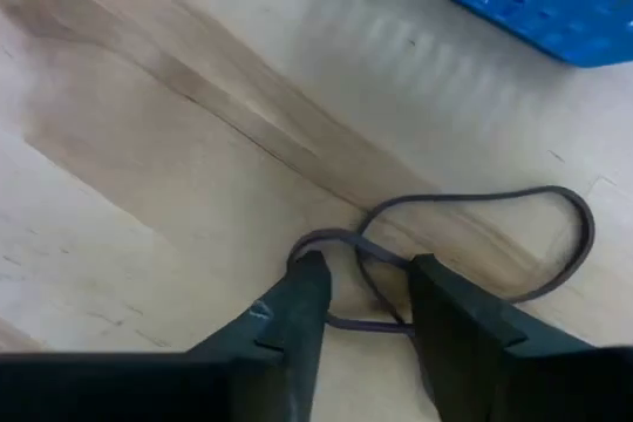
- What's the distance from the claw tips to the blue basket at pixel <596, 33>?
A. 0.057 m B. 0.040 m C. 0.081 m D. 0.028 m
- C. 0.081 m
